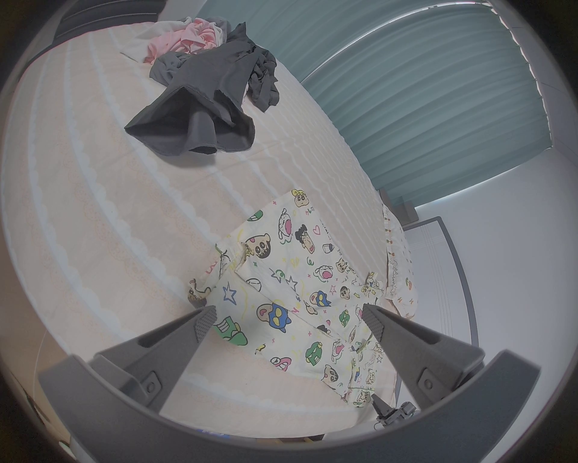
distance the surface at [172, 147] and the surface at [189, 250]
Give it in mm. 152 millimetres.
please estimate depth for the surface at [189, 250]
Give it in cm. 17.0 centimetres.
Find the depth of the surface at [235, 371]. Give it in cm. 15.0 centimetres.
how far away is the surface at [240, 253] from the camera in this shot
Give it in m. 0.213 metres.
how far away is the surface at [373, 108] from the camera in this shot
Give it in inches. 39.5 inches.
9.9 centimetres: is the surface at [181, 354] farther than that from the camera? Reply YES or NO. NO.
